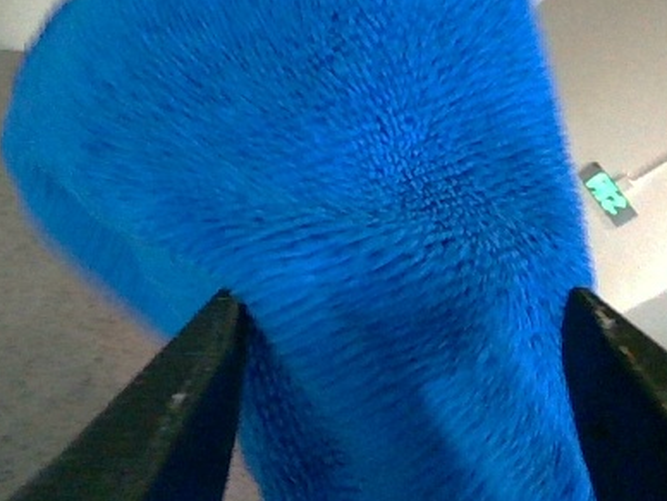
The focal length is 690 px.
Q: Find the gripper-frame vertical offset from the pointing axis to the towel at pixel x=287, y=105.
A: up: 22 mm
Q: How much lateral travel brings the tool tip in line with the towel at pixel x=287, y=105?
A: left: 17 mm
